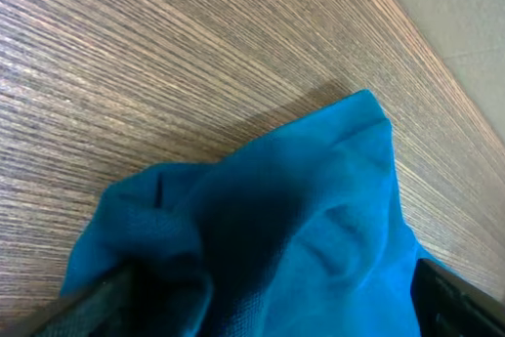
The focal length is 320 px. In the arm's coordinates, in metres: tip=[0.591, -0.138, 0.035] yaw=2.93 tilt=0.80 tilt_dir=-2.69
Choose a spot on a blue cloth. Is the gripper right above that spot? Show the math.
Blue cloth: pixel (273, 226)
Where the gripper would land: (220, 249)
Offset right in the picture ≈ 0.022 m
Offset up in the picture ≈ 0.007 m
Picture right, in the arm's axes = (cos(yaw), sin(yaw)) = (cos(2.93), sin(2.93)) = (-0.978, 0.210)
Picture up, in the arm's axes = (-sin(yaw), cos(yaw)) = (-0.210, -0.978)
Move = offset right * picture right + offset up * picture up = 0.022 * (-0.978, 0.210) + 0.007 * (-0.210, -0.978) = (-0.023, -0.002) m
Target = tip + move = (0.591, -0.138) + (-0.023, -0.002) = (0.568, -0.140) m
Length of the move = sqrt((-0.023)^2 + (-0.002)^2) = 0.023 m
Lined up (within 0.02 m)? 0.023 >= 0.02, so no
